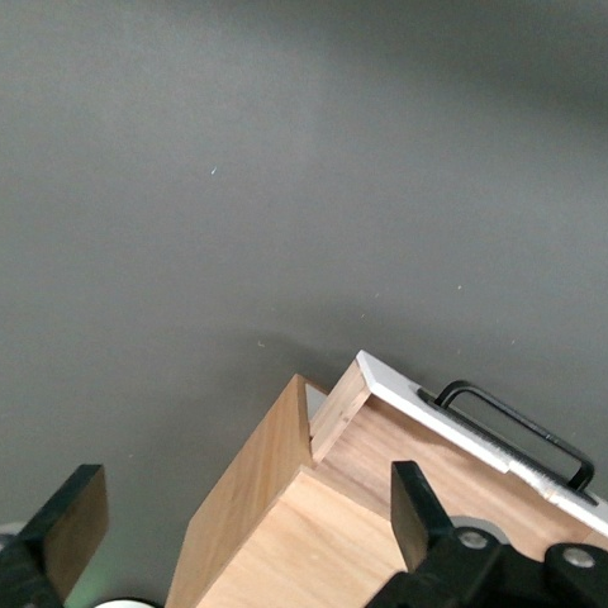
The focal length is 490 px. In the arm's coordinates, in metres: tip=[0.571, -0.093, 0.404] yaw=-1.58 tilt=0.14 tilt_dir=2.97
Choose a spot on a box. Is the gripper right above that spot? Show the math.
Box: at (278, 531)
Where the gripper would land: (280, 282)
Gap right in the image ≈ 0.000 m
Gap up in the image ≈ -0.173 m
Image right, in the arm's axes = (cos(yaw), sin(yaw)) = (cos(-1.58), sin(-1.58)) = (-0.009, -1.000)
Image up, in the arm's axes = (-sin(yaw), cos(yaw)) = (1.000, -0.009)
Move = gap right × image right + gap up × image up = 0.000 × (-0.009, -1.000) + (-0.173) × (1.000, -0.009) = (-0.173, 0.002) m
New position = tip + move = (0.571, -0.093) + (-0.173, 0.002) = (0.398, -0.091) m
Length of the move = √((-0.173)² + 0.002²) = 0.173 m
Lined up (within 0.02 m)? 0.173 ≥ 0.02, so no
